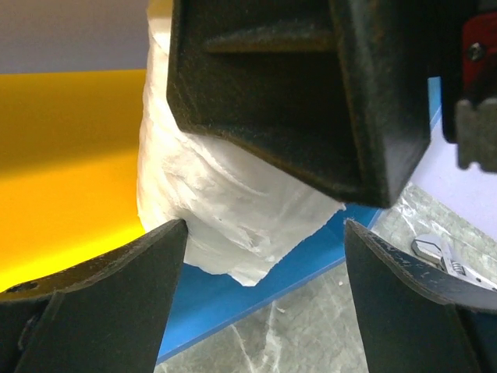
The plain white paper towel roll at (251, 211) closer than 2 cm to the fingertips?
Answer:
no
